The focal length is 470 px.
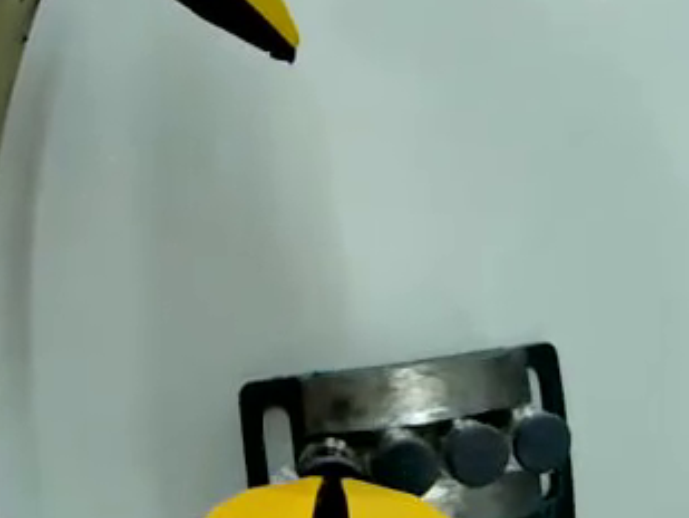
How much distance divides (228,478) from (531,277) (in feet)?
0.533

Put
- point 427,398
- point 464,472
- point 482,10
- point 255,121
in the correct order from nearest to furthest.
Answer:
point 464,472
point 427,398
point 255,121
point 482,10

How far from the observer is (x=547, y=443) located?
12.7 cm

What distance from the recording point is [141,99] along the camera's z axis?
0.239m

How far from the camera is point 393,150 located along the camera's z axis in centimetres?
22.6

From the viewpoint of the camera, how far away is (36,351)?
199 millimetres

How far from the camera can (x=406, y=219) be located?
0.709 ft

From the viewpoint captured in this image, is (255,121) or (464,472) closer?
(464,472)

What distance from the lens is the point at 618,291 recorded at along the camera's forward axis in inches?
8.08

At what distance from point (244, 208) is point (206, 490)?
0.426 feet

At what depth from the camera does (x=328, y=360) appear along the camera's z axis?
199 mm

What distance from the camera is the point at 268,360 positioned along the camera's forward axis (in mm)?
199

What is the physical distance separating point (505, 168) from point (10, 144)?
0.288 meters

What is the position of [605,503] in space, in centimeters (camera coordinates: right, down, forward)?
(12.4, 11.4, 17.7)

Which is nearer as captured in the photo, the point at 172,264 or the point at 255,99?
the point at 172,264

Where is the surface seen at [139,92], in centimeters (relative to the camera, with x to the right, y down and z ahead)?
(-11.6, -9.5, 24.0)

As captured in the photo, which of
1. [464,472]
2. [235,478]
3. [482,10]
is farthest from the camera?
[482,10]

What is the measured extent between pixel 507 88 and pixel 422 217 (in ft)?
0.309

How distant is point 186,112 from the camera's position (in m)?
0.235

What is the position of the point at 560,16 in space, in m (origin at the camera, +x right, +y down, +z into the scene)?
(0.142, -0.156, 0.256)

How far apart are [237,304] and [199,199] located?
0.183 feet

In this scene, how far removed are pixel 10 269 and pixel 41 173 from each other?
0.190ft

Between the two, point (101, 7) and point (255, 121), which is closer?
point (255, 121)
